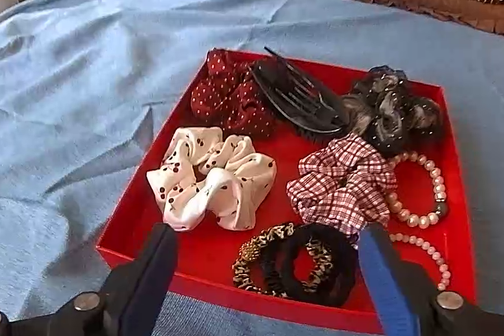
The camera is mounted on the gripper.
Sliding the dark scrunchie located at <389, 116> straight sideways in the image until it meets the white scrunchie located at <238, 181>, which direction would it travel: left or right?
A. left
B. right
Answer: A.
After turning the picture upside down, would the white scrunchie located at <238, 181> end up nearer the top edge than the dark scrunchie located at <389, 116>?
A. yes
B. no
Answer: A.
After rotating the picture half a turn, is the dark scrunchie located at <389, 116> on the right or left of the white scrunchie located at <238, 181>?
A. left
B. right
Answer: A.
